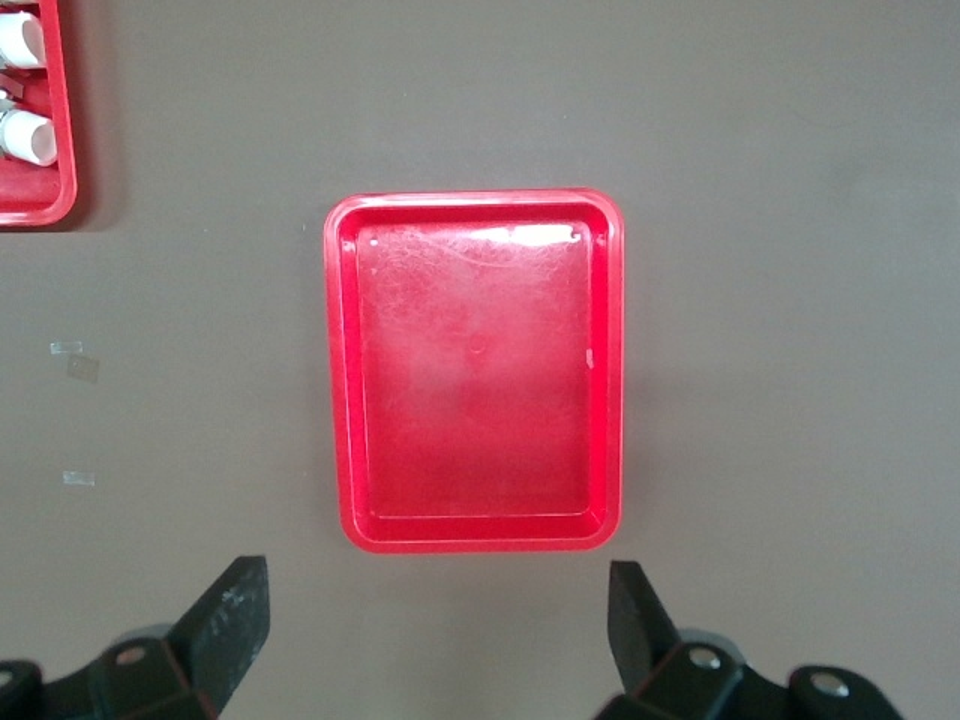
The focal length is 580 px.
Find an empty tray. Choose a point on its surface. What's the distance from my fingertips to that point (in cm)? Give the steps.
Where the fingertips would meet: at (445, 573), depth ≈ 16.4 cm
Empty tray: at (473, 405), depth ≈ 56.3 cm
Forward = object depth - fingertip depth = 56.3 - 16.4 = 39.9 cm
Right of the fingertips ≈ 0.1 cm
Down from the fingertips ≈ -1.8 cm
Distance = sqrt(forward^2 + right^2 + down^2) = sqrt(39.9^2 + 0.1^2 + (-1.8)^2) = 39.9 cm
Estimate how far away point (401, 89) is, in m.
0.523
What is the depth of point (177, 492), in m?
0.582
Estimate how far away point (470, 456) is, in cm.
57.0
